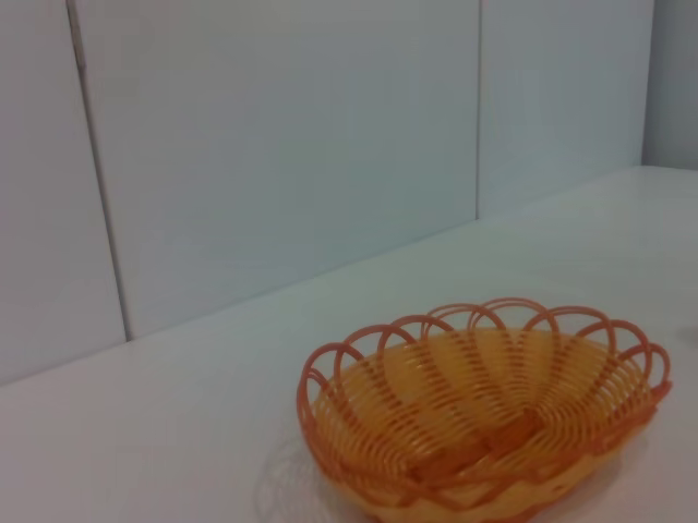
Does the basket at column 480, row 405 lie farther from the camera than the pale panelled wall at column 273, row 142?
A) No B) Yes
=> A) No
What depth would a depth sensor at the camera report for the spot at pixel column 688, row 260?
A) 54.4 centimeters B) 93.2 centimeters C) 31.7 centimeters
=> A) 54.4 centimeters
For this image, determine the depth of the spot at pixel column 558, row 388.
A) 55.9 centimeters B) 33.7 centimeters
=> B) 33.7 centimeters
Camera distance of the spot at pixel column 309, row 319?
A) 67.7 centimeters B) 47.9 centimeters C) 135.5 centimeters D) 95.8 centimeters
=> B) 47.9 centimeters
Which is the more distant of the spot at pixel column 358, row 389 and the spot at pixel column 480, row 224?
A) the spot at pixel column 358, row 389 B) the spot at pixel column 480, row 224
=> B) the spot at pixel column 480, row 224
